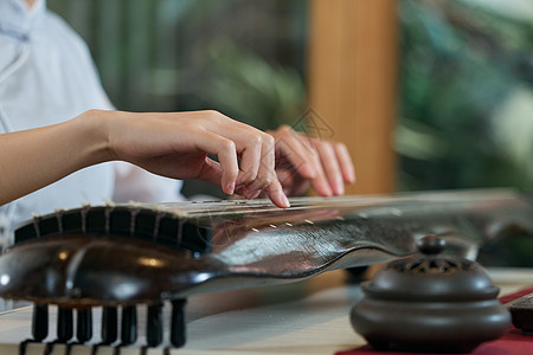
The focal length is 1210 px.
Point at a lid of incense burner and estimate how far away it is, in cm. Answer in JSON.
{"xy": [431, 277], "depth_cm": 76.5}
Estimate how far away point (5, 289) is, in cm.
78.5
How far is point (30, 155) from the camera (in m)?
0.933
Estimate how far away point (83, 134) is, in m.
0.898
